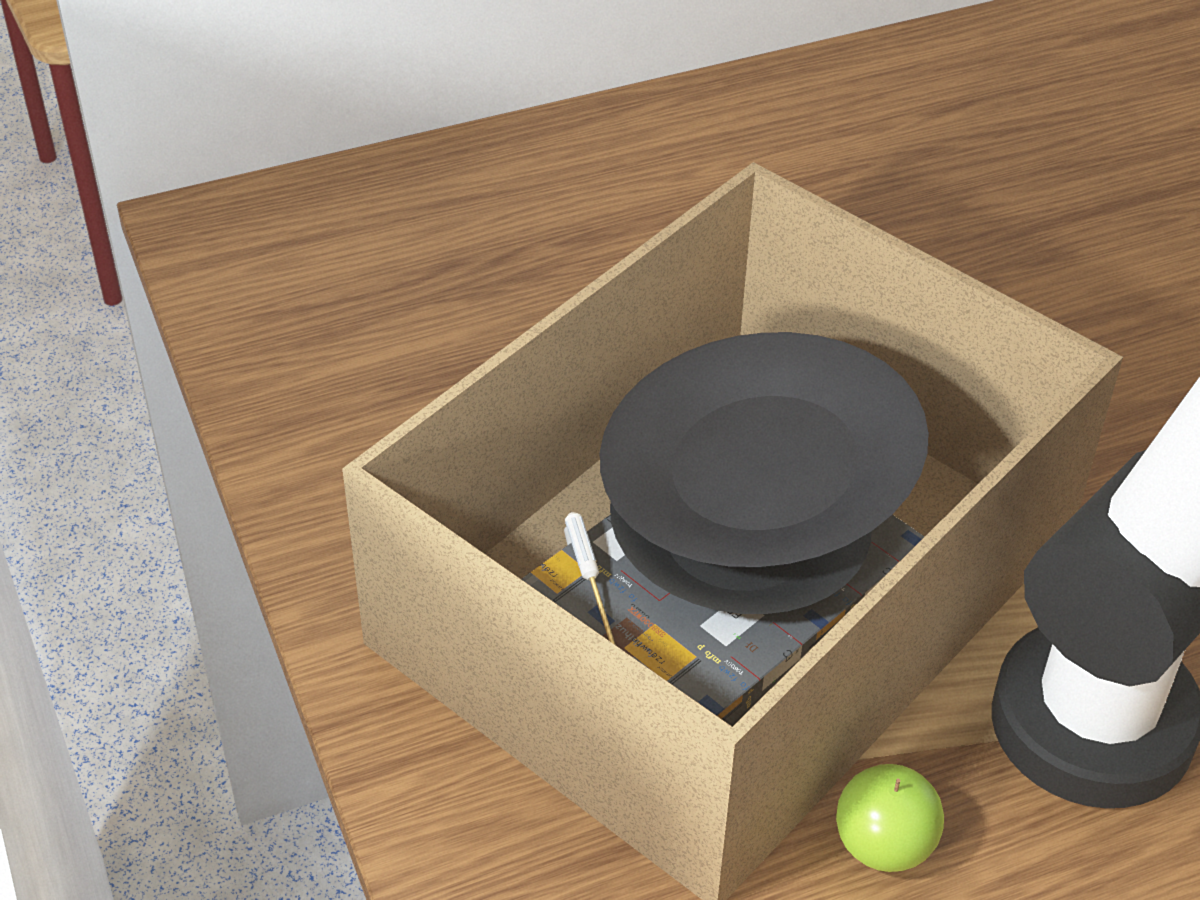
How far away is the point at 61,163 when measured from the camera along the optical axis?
311.8 cm

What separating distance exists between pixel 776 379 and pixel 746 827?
1.080 ft

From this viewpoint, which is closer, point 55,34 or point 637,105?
point 637,105

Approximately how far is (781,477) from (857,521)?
0.237ft

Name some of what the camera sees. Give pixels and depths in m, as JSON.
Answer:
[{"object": "plate", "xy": [763, 449], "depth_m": 1.259}]

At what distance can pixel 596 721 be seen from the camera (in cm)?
111.0

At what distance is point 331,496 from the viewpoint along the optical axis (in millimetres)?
1365

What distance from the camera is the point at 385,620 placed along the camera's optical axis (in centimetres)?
123.0

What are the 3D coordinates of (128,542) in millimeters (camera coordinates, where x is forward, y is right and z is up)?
(2560, -629, -123)

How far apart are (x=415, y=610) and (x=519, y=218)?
0.488 metres

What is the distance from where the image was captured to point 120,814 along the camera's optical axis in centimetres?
226.8

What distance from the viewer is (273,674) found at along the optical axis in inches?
82.27

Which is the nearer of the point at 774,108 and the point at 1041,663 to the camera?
the point at 1041,663

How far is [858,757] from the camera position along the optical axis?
1213 mm

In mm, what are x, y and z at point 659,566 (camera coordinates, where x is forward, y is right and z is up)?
(1211, 38, -73)

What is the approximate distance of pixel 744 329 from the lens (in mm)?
1461

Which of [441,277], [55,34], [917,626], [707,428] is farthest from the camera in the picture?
[55,34]

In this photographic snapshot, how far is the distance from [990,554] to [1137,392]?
0.990 ft
